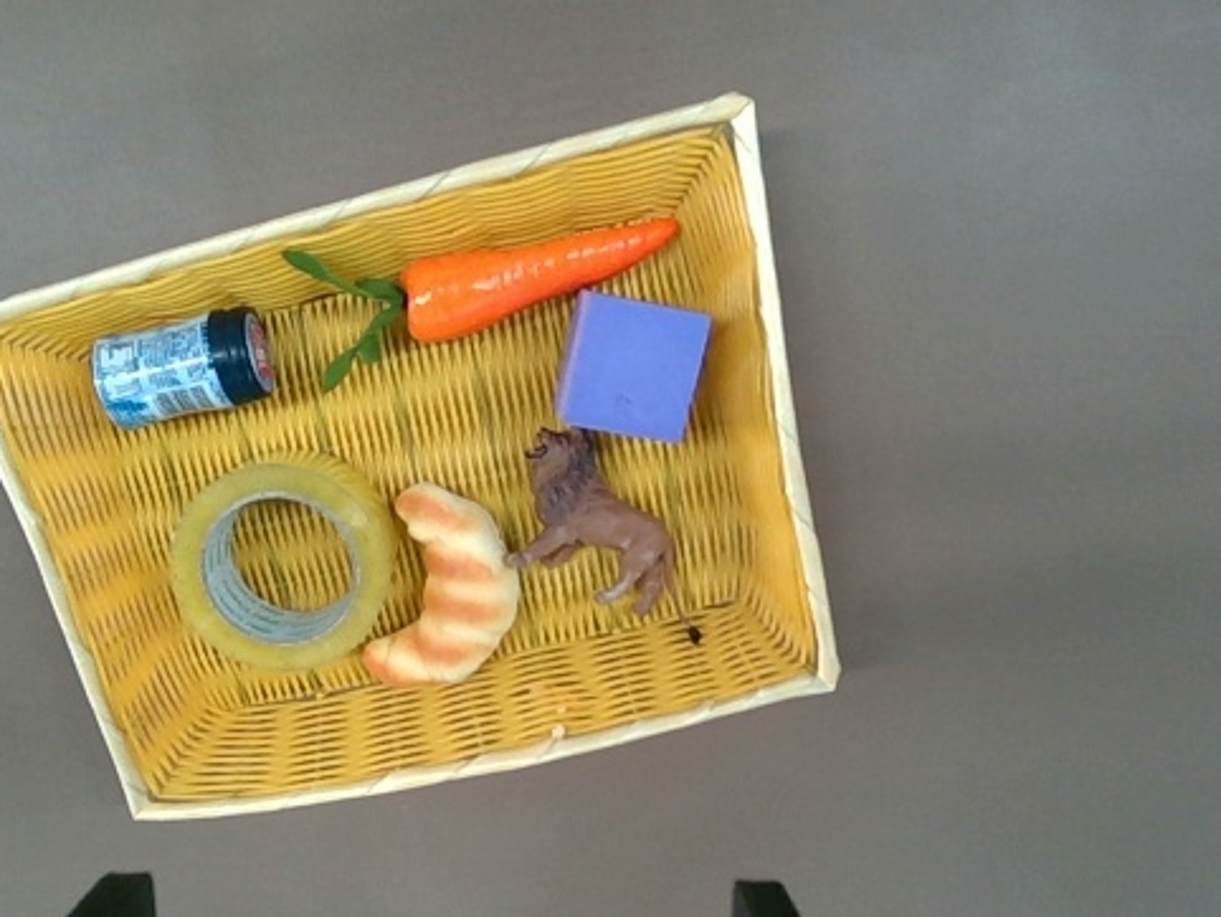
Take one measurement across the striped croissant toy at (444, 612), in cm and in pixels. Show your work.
True size: about 10.4 cm
Edges: (429, 683), (468, 499)
Size in pixels = sqrt((468 - 429)^2 + (683 - 499)^2) = 188 px
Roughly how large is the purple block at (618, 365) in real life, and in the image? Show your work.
True size: about 6.4 cm
Edges: (567, 355), (698, 381)
Size in pixels = sqrt((698 - 567)^2 + (381 - 355)^2) = 134 px
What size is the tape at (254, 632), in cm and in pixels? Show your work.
True size: about 11.4 cm
Edges: (170, 562), (393, 562)
Size in pixels = 393 - 170 = 223 px
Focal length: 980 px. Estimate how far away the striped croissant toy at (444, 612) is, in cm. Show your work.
Distance from the camera = focal length * true size / size in pixels = 980 * 10.4 / 188 = 54.2 cm
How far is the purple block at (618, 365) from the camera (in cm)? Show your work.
Distance from the camera = focal length * true size / size in pixels = 980 * 6.4 / 134 = 46.8 cm
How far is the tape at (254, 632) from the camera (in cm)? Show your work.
Distance from the camera = focal length * true size / size in pixels = 980 * 11.4 / 223 = 50.1 cm
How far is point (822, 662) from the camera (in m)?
0.494
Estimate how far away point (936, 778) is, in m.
0.582
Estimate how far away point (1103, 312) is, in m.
0.513
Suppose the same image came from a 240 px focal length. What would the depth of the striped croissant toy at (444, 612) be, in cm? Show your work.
Distance from the camera = focal length * true size / size in pixels = 240 * 10.4 / 188 = 13.3 cm
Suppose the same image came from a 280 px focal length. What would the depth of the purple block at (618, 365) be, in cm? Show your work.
Distance from the camera = focal length * true size / size in pixels = 280 * 6.4 / 134 = 13.4 cm
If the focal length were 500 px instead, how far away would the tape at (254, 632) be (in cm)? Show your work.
Distance from the camera = focal length * true size / size in pixels = 500 * 11.4 / 223 = 25.6 cm
